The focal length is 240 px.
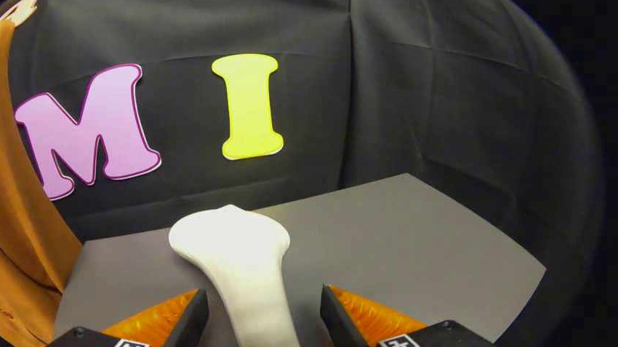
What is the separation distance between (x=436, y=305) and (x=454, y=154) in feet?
2.051

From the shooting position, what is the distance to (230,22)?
0.491 metres

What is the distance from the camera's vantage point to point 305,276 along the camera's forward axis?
19.7cm

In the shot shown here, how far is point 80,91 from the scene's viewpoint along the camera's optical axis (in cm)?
33.4

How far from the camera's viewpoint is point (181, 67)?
1.558 feet

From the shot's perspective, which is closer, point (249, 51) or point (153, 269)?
point (153, 269)

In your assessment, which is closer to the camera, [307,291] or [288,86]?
[307,291]

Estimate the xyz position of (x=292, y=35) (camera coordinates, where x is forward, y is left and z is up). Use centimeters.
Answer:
(60.1, 2.5, 47.4)

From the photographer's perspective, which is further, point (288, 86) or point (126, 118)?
point (288, 86)

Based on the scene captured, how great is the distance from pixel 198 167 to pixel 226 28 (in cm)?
45.2

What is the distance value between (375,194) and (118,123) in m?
0.583

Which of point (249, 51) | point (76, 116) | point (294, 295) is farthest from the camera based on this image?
point (249, 51)

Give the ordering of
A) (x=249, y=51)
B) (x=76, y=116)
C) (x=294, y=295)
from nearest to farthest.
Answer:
(x=294, y=295) → (x=76, y=116) → (x=249, y=51)

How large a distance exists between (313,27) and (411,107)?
421 millimetres

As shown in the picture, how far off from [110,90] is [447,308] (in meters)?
0.737

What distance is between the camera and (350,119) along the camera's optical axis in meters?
0.834

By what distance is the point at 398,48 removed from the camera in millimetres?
647

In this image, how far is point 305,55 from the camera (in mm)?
648

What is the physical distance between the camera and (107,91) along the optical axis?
0.382m

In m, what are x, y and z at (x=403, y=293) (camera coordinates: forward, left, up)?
(0.178, -0.092, -0.119)

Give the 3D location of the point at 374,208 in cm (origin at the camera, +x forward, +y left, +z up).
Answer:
(29.9, -8.7, -5.0)

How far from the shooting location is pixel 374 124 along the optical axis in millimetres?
805

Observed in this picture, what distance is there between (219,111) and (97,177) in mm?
388
